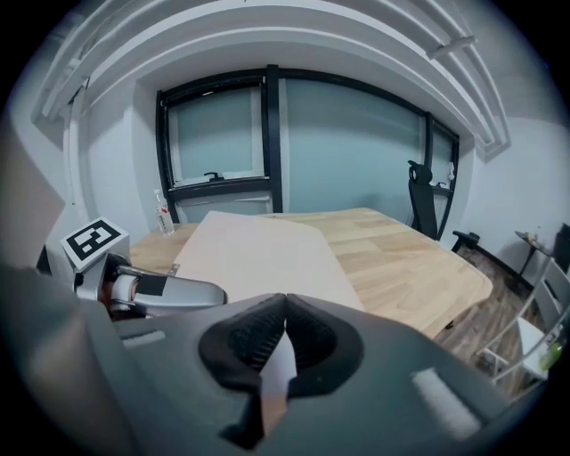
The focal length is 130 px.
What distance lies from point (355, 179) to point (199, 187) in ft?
4.36

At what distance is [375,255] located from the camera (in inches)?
14.24

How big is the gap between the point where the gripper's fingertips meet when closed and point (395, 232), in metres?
0.61

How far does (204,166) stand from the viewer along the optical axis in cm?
92.7

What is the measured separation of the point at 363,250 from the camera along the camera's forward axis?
388 mm

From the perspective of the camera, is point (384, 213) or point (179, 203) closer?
point (179, 203)

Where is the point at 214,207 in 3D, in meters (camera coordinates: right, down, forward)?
(-0.603, -0.182, 1.056)

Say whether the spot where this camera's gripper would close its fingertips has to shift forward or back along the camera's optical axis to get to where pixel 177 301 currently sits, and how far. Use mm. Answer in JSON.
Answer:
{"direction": "back", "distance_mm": 25}

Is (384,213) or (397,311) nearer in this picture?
(397,311)

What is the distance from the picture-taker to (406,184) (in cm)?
115.1

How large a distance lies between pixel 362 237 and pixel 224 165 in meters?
1.04

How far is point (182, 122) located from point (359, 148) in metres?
1.50

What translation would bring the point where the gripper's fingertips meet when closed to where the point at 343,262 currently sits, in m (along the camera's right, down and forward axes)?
(0.166, 0.040, 0.240)

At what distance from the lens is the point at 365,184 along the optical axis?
3.674ft

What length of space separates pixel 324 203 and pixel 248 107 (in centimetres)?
99.2

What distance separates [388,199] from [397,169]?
0.32m

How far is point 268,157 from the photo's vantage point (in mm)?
889

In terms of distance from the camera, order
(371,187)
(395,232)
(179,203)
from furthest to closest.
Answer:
(371,187) > (179,203) > (395,232)

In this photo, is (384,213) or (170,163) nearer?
(170,163)

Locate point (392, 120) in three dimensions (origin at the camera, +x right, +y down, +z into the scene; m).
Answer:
(1.035, -1.045, 0.881)

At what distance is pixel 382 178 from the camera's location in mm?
1108

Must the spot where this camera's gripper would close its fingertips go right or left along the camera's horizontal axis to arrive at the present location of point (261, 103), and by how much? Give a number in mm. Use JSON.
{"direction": "left", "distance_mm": 168}

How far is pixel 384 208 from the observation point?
123.8cm

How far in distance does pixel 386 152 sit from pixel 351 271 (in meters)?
1.35

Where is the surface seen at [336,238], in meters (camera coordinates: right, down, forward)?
(0.186, 0.036, 0.475)

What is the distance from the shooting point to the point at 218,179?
0.96 metres

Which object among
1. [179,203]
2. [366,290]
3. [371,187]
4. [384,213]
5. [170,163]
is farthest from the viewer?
[384,213]
